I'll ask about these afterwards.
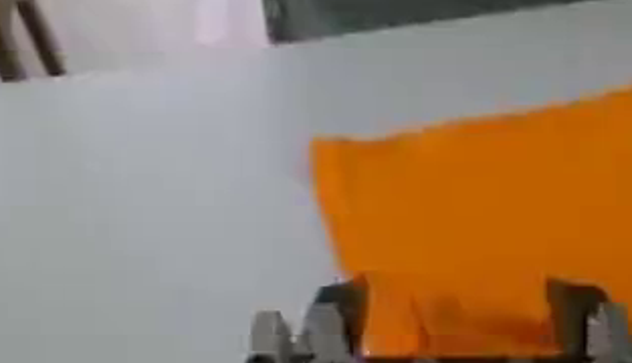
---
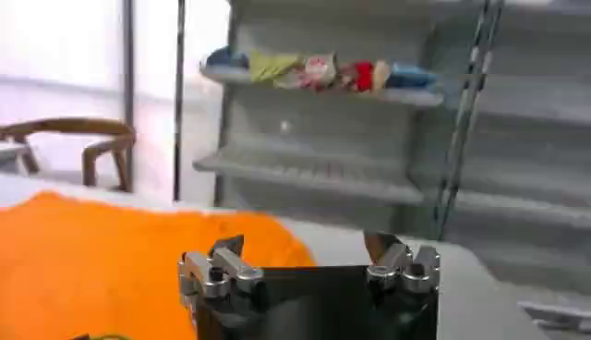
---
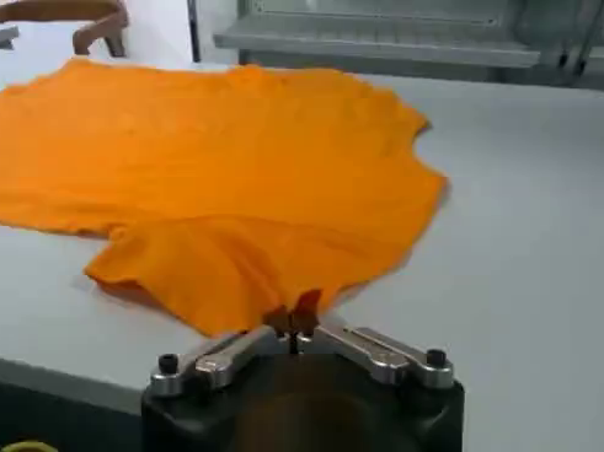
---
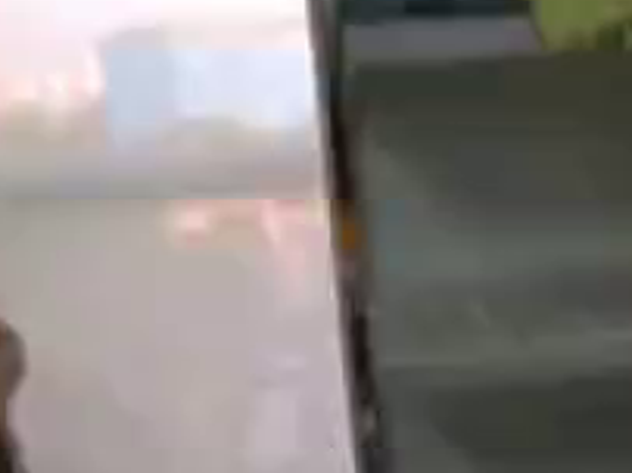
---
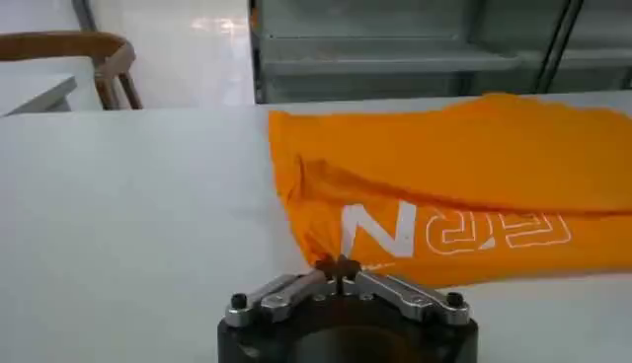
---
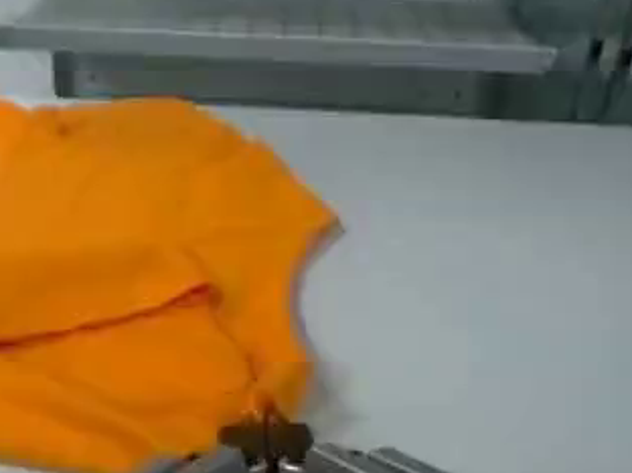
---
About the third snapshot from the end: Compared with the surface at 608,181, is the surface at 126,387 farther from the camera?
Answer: yes
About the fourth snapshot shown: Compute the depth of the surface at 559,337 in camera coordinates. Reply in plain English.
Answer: The camera's distance to the surface at 559,337 comes out to 1163 millimeters.
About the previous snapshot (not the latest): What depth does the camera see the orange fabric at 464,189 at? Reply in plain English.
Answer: The orange fabric at 464,189 appears at a camera distance of 315 millimeters.
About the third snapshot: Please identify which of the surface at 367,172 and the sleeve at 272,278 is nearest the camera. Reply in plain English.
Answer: Weighing the surface at 367,172 against the sleeve at 272,278 for camera distance, the nearer is the sleeve at 272,278.
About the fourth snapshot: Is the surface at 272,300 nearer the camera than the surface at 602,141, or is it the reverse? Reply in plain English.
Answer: In the comparison between the surface at 272,300 and the surface at 602,141, the closer to the camera is the surface at 602,141.
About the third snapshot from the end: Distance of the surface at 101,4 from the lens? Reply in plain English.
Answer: The distance from the camera to the surface at 101,4 is 1677 millimeters.
